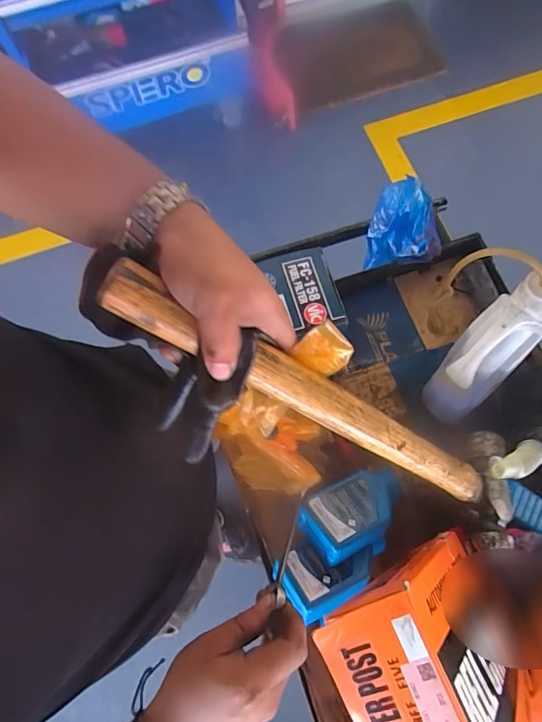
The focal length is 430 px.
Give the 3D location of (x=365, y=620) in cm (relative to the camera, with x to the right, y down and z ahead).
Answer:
(7.5, 20.5, 32.0)

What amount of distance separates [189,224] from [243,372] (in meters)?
0.099

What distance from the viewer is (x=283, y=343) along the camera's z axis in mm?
319

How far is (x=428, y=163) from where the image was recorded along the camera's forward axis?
1824 millimetres

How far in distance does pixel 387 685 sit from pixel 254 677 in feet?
0.350

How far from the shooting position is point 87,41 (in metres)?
1.412

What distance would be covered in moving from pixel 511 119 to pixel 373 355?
1.697m

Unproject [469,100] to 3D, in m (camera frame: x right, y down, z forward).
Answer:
(0.807, -1.040, 1.769)

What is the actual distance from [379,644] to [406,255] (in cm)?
50.5

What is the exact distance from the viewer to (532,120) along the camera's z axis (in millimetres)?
1732

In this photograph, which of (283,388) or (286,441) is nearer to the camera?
(283,388)

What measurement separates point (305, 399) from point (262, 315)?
0.068m

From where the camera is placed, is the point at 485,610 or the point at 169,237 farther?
the point at 485,610

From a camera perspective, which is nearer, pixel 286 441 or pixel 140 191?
pixel 140 191

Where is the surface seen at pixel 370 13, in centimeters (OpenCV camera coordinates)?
(47.3, -160.3, 209.3)

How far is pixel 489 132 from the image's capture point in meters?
1.768

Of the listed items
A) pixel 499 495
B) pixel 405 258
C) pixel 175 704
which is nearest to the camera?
pixel 175 704

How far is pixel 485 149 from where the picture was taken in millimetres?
1768

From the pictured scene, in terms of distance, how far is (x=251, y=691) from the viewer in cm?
27.9

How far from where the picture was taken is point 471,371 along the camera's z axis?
44.2 centimetres

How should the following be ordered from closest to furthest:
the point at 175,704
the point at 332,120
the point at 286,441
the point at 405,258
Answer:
the point at 175,704
the point at 286,441
the point at 405,258
the point at 332,120

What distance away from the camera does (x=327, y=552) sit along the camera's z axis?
17.66 inches

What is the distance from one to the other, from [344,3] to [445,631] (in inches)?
99.52
